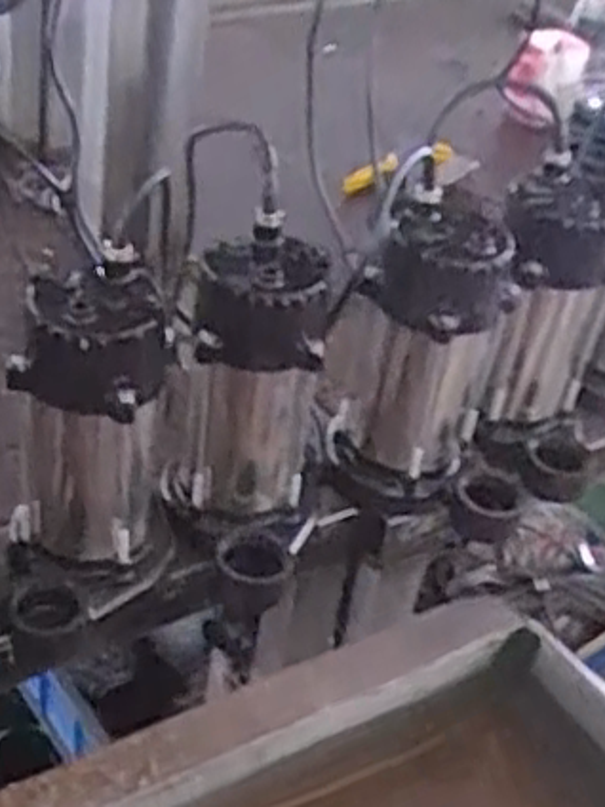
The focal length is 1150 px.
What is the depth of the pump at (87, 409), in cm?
76.7
